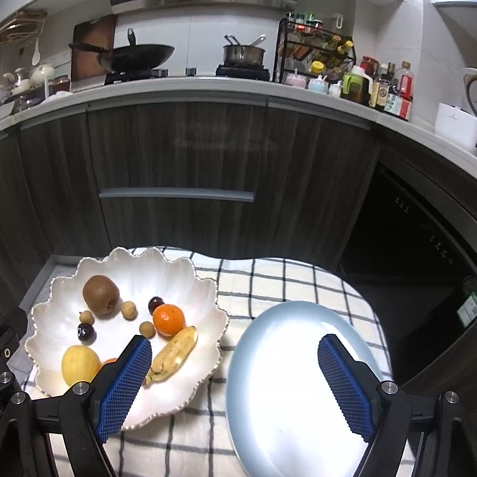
Do you know how wide the banana is, in metres? Tell me briefly. -> The width of the banana is 0.033 m.
How far does the camera sit from the banana, in metres? Tell me briefly. -> The estimated depth of the banana from the camera is 0.299 m.
Given the checked cloth and the kiwi, return the one farther from the camera. Tell me briefly. -> As for the checked cloth and the kiwi, the farther away is the kiwi.
